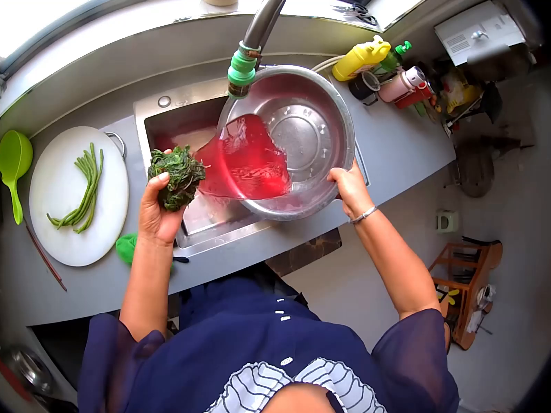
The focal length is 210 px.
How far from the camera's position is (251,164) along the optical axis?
21.26 inches

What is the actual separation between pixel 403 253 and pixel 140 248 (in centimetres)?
42.2

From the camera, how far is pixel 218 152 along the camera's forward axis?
0.537 meters

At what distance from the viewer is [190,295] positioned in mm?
455

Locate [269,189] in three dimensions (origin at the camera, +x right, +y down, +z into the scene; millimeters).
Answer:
(-15, -44, 544)

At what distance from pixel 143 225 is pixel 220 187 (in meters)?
0.288

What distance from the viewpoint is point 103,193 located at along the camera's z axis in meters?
0.396

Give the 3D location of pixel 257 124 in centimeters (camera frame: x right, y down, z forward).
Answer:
(-4.7, -22.3, 54.9)

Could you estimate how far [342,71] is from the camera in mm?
604

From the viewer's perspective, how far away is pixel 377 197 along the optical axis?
0.708 m

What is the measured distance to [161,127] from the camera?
0.544 m

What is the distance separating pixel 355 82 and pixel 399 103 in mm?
296

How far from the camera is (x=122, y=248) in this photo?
1.344 ft

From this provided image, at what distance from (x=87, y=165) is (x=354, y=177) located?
612mm

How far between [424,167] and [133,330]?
3.796 feet

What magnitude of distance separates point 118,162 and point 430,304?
711mm

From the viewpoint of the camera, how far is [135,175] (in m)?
0.441

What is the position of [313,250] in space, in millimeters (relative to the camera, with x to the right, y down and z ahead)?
(281, 318, 1513)
